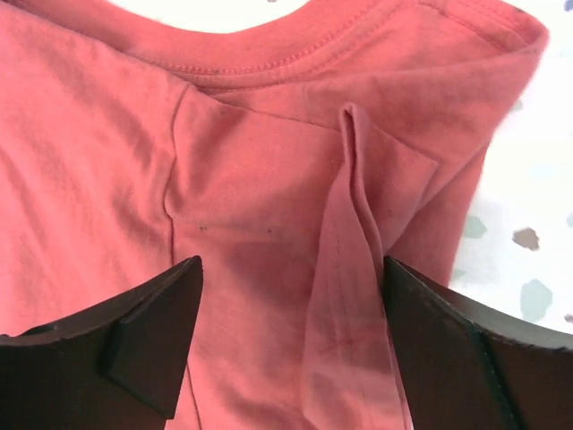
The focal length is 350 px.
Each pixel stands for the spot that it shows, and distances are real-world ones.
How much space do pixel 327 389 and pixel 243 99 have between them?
0.430 feet

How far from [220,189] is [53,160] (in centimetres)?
9.3

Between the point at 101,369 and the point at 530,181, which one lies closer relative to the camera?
the point at 101,369

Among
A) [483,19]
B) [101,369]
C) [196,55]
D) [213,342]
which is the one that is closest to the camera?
[101,369]

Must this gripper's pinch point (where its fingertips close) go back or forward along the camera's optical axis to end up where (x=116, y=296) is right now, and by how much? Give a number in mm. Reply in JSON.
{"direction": "back", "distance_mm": 51}

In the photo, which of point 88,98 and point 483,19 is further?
point 88,98

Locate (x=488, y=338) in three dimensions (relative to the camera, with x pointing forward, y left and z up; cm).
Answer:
(6.7, -3.7, -2.3)

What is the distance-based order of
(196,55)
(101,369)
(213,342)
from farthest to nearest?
(213,342), (196,55), (101,369)

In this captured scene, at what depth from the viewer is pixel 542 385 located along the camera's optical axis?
5.5 cm

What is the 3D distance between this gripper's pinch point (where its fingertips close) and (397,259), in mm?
45

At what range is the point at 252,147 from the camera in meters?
0.150

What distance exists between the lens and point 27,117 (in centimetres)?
17.2

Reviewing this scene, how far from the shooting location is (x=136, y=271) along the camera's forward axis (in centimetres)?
17.2

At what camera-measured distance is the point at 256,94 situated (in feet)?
0.493

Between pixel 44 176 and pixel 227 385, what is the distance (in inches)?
5.55

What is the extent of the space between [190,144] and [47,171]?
0.274 feet

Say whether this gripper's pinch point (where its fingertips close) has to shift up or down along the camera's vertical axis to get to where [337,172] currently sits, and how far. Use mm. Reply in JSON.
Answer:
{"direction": "up", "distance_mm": 38}

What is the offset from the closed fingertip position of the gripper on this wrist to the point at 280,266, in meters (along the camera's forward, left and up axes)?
(0.013, 0.005, -0.003)

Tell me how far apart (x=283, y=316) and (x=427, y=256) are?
0.070m

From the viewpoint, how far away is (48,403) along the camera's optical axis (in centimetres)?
6.0

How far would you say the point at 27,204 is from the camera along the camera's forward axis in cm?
18.4

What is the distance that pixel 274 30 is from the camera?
148 mm

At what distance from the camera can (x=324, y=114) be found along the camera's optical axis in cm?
14.5

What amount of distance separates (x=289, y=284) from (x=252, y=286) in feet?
0.057

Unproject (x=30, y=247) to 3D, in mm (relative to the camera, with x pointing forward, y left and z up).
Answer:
(190, 143, -15)

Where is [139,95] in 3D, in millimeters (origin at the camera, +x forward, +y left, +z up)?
(157, 69, 56)

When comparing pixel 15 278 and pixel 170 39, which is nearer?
pixel 170 39
